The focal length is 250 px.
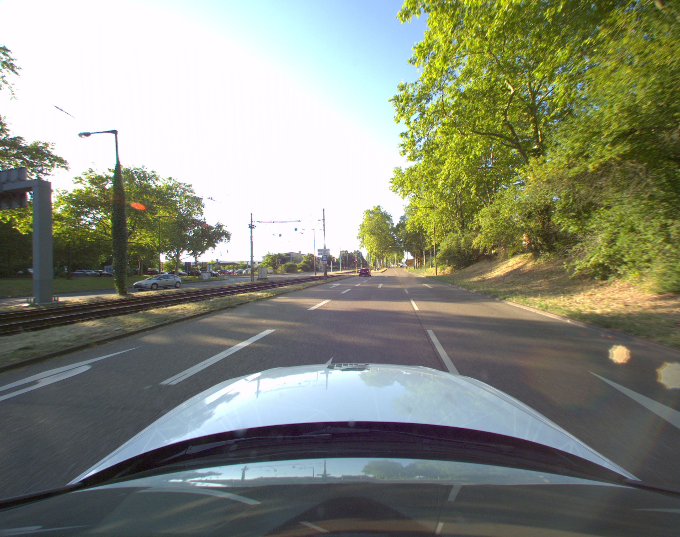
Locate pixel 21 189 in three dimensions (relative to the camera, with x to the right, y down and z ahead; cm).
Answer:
(-1564, -370, 1230)

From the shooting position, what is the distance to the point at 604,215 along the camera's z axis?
9473mm

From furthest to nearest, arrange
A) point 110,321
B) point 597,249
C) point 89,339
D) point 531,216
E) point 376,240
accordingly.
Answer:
point 376,240 > point 531,216 > point 597,249 > point 110,321 > point 89,339

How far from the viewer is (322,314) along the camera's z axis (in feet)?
27.0

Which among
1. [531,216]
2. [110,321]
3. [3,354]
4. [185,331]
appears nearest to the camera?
[3,354]

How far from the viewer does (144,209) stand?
31.3 metres

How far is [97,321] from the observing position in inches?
266

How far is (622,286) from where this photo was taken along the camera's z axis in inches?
352

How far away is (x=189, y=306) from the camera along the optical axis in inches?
366

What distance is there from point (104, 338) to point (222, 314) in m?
3.34

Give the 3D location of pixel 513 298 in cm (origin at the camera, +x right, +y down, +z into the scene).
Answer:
(698, 128, 1051)

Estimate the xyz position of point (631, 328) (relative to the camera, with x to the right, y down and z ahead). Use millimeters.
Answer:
(5917, 1263, 5249)

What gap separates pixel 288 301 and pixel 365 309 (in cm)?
397

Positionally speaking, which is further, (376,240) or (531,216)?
(376,240)

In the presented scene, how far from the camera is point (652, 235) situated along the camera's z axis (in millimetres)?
7632

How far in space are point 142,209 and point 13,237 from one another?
24.8m

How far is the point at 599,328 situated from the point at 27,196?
23554mm

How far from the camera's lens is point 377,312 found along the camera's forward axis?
852 cm

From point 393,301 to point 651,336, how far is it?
735 centimetres

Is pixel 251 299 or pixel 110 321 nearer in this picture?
pixel 110 321

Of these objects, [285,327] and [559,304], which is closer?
[285,327]

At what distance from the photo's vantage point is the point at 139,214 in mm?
31213

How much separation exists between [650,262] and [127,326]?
14524mm
